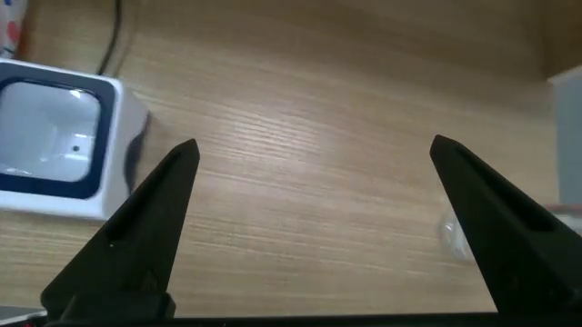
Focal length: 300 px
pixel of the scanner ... x=55, y=149
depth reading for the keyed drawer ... not found
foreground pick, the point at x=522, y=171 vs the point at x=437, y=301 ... the point at x=437, y=301
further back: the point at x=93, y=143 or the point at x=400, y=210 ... the point at x=400, y=210
